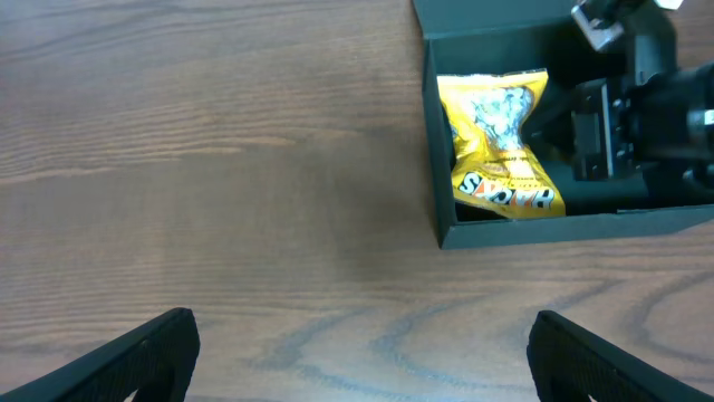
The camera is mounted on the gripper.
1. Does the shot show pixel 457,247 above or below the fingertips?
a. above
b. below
a. above
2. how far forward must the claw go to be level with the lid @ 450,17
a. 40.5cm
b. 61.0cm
a. 40.5cm
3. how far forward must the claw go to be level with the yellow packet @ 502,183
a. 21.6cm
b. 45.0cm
a. 21.6cm
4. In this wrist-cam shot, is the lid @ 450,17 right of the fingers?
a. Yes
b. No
a. Yes
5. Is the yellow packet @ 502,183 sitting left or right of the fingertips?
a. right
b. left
a. right
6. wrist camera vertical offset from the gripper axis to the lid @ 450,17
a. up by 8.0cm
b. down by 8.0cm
a. up by 8.0cm
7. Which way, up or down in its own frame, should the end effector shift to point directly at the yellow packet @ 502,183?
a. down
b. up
a. down
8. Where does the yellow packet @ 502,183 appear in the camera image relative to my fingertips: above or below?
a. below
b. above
b. above
